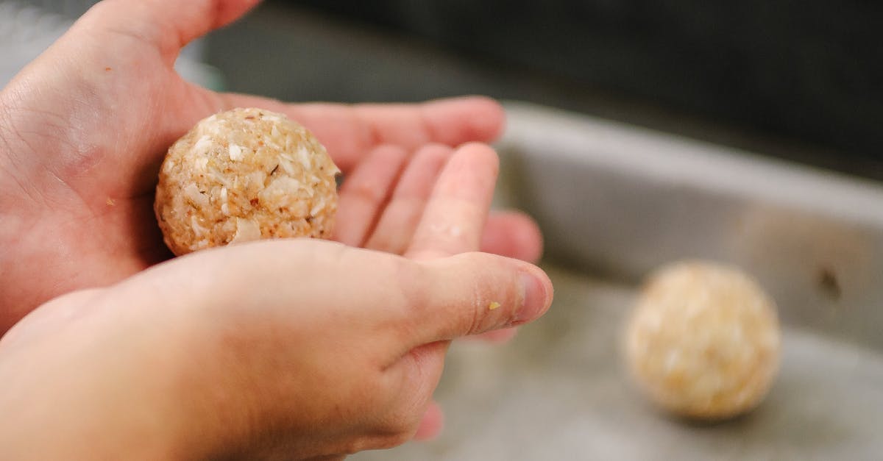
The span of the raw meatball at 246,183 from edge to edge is 0.042 meters.
